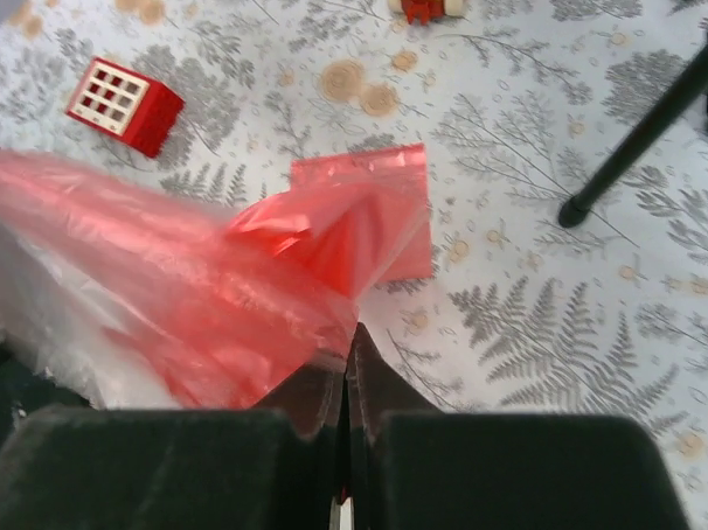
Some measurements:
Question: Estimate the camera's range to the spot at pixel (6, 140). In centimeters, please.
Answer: 50.5 centimetres

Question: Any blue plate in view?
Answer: No

